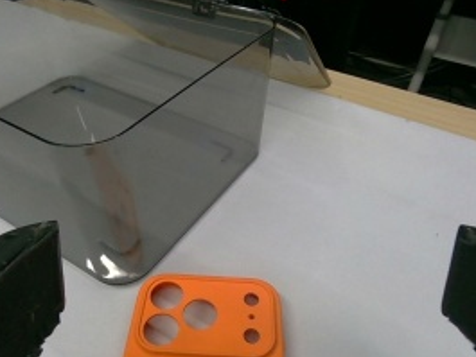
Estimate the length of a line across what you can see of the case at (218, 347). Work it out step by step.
Real size ~ 7.2 cm
Endpoints: (126, 347), (282, 347)
Size in pixels = 282 - 126 = 156 px
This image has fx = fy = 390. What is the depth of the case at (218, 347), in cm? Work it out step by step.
Depth = focal length * real size / size in pixels = 390 * 7.2 / 156 = 18.0 cm
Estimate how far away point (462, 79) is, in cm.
171.8
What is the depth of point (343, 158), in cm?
29.9
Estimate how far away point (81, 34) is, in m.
0.359
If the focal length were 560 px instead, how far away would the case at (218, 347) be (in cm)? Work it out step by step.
Depth = focal length * real size / size in pixels = 560 * 7.2 / 156 = 25.8 cm
